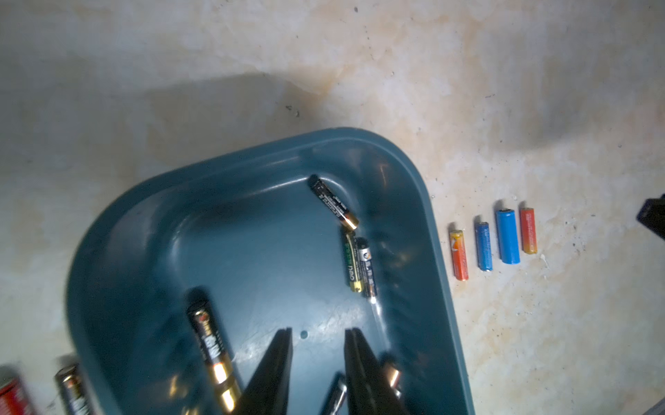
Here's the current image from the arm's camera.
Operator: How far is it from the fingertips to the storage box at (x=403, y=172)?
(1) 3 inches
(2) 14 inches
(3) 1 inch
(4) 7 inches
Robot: (1) 3 inches
